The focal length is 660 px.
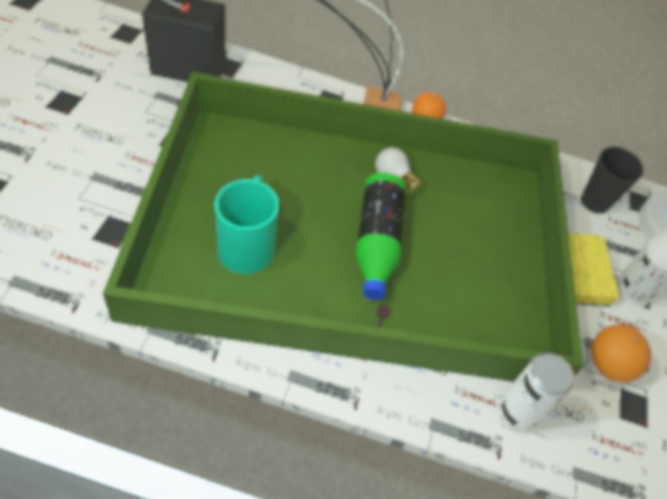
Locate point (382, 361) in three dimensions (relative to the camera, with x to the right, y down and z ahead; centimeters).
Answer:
(6.6, 14.6, 88.0)

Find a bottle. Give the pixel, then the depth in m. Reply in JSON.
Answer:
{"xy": [380, 231], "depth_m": 0.919}

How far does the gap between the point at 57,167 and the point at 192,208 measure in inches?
8.22

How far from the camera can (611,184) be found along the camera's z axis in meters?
0.994

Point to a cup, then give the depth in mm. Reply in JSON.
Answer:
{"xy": [609, 186], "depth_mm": 999}

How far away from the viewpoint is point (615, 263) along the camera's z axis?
1.016m

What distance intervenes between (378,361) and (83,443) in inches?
18.92

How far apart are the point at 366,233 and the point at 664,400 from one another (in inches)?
18.64

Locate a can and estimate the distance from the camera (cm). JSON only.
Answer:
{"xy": [536, 392], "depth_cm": 75.3}

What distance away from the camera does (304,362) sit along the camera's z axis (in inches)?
34.46

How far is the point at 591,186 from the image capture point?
1033 mm

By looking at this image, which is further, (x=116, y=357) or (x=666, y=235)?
(x=116, y=357)

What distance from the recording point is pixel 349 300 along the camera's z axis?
3.045 ft

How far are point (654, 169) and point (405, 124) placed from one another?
1704 mm

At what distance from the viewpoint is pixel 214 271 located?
93.2cm

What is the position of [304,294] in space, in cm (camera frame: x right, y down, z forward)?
(-3.8, 6.1, 92.6)

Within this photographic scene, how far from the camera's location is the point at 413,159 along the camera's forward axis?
42.71 inches

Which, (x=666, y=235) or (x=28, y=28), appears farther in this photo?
(x=28, y=28)

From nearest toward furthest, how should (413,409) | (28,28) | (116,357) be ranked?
(413,409) < (28,28) < (116,357)

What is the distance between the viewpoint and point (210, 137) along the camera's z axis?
3.484 feet
